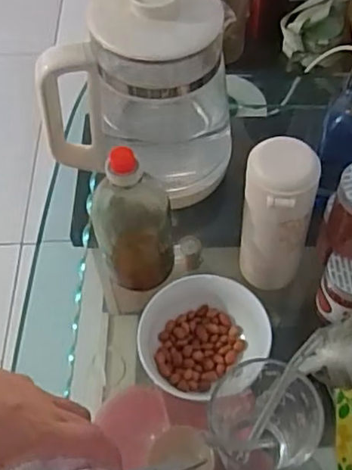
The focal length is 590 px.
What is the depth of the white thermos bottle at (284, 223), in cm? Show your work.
Edges: (289, 136), (263, 290)
Actual span: about 15.1 cm
Span in pixels = sqrt((289 - 263)^2 + (290 - 136)^2) = 156 px
Distance from the camera = focal length * actual span / span in pixels = 590 * 15.1 / 156 = 57.1 cm
